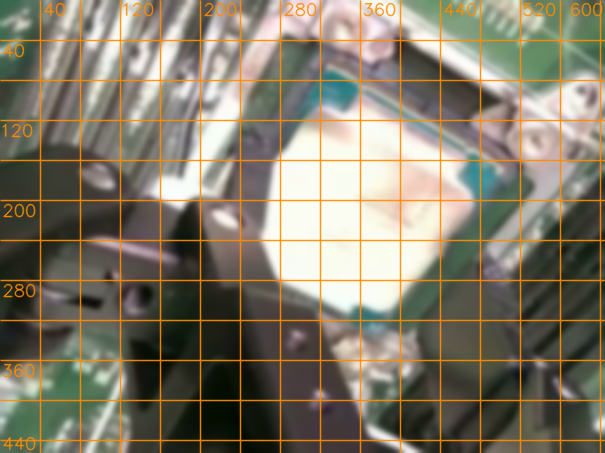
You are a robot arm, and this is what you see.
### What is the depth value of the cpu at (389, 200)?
about 15.3 cm

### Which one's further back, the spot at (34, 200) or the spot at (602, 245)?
the spot at (602, 245)

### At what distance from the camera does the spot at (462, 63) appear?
about 14.1 cm

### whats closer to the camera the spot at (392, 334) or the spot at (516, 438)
the spot at (516, 438)

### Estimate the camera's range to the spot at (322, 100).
about 14.6 cm

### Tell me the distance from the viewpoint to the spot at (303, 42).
about 14.5 cm

